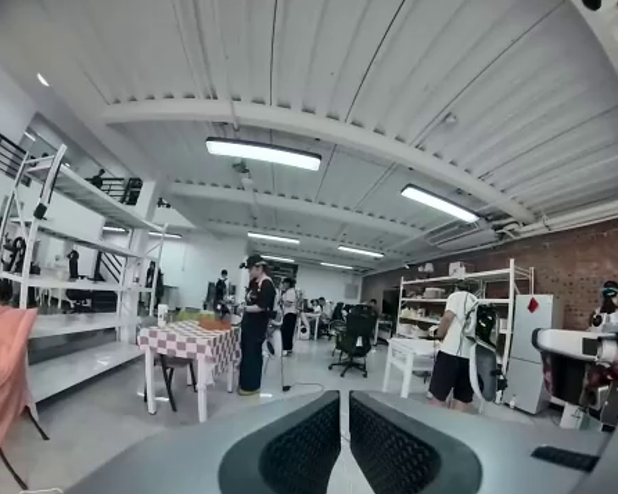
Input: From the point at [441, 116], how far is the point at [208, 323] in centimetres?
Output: approximately 287 centimeters
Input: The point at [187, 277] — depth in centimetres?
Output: approximately 512 centimeters
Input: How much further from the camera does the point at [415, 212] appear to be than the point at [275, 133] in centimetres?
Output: approximately 113 centimeters
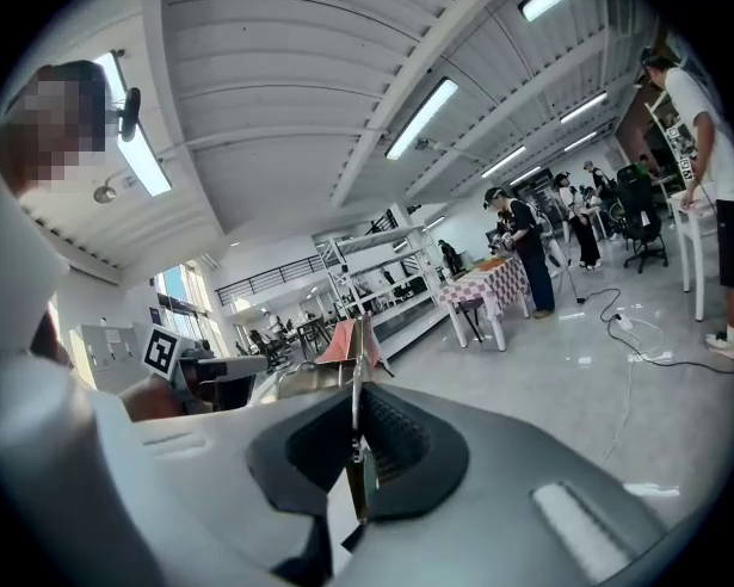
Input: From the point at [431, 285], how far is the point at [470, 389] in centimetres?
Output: approximately 257 centimeters
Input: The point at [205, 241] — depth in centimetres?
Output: approximately 198 centimeters
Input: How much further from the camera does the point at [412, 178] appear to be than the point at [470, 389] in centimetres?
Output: approximately 207 centimeters
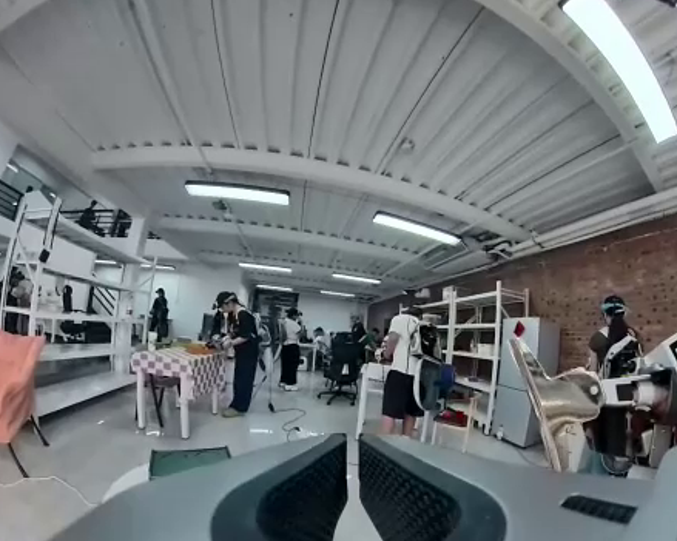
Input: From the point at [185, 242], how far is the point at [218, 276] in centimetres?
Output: approximately 107 centimeters
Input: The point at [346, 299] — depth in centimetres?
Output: approximately 534 centimeters
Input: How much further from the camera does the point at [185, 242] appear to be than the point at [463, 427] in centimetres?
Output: approximately 326 centimeters
